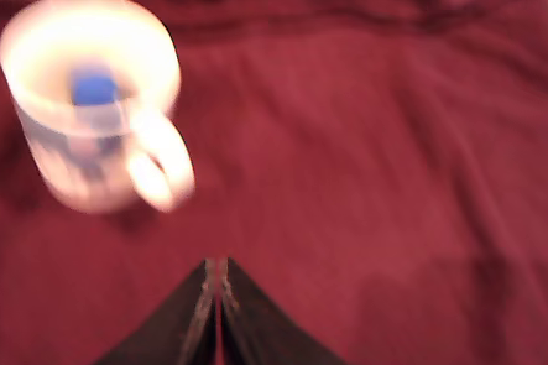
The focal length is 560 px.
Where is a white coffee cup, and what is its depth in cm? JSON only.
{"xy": [99, 155], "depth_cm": 27.2}
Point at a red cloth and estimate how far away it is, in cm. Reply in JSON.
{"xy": [380, 118], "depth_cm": 37.2}
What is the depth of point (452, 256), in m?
0.315
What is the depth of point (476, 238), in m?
0.322
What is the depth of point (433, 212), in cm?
33.1
